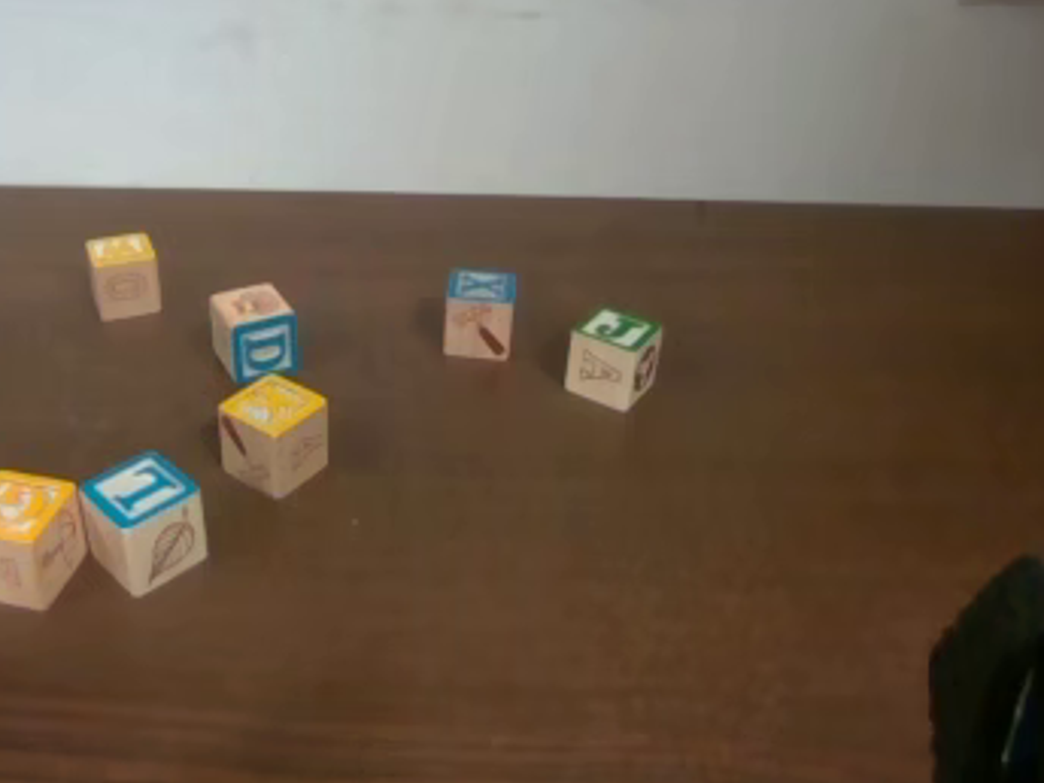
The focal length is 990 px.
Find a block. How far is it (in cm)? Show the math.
Position in the image: (13, 526)
Edges: (8, 602), (29, 476)
Span in the image = √((29 - 8)² + (602 - 476)²) = 128 px
True span ≈ 4.1 cm
Distance from the camera = focal length × true span / span in the image = 990 × 4.1 / 128 = 31.7 cm
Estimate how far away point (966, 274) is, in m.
0.558
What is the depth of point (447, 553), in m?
0.354
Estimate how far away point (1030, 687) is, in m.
0.085
